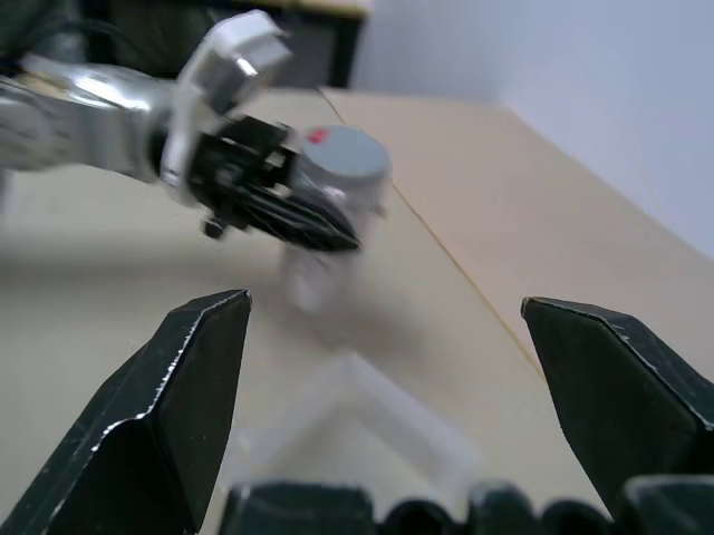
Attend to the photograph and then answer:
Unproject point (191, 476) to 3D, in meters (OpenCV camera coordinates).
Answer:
(-0.024, 0.032, 0.066)

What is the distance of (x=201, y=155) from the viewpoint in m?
0.251

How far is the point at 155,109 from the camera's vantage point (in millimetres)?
255

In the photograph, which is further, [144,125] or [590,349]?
[144,125]

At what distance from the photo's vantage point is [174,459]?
0.202 ft

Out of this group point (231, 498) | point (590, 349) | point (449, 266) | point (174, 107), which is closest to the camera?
point (231, 498)

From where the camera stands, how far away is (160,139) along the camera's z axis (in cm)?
26.3

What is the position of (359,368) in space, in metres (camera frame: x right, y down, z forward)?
(0.006, 0.072, 0.315)

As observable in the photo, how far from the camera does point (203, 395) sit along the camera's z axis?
7.2cm

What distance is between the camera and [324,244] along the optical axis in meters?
0.256

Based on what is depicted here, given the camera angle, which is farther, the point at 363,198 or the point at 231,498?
the point at 363,198

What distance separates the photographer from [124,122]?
0.255 metres

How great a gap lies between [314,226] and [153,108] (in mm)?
117

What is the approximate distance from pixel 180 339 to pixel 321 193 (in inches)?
7.56

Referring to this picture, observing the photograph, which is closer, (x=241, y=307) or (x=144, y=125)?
(x=241, y=307)

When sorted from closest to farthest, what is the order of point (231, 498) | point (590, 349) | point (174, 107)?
point (231, 498) < point (590, 349) < point (174, 107)

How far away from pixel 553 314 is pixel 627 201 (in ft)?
2.337

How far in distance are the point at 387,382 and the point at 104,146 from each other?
0.239m

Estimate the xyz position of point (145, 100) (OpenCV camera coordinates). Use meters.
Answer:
(-0.120, -0.097, 0.254)

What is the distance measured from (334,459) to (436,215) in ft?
1.006

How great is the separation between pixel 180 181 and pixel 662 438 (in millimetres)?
252

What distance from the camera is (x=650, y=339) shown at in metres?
0.070

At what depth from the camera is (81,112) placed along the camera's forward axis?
0.250 meters
